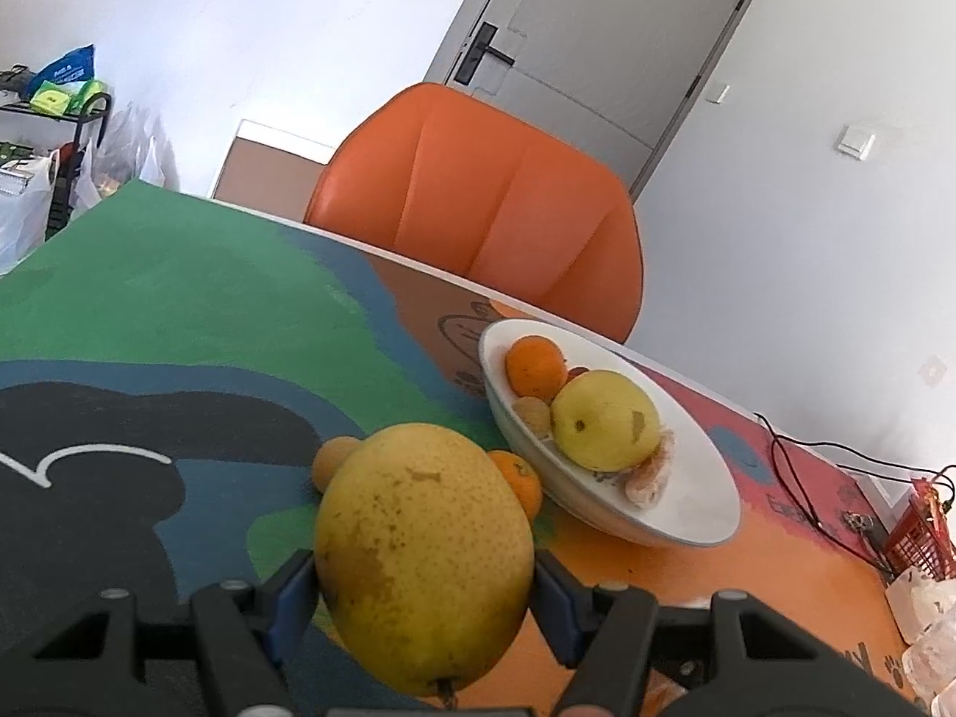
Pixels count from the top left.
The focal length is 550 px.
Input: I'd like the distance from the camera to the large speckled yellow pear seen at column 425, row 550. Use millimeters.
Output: 117mm.
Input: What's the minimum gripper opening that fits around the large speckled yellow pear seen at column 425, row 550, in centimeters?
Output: 5.3cm.
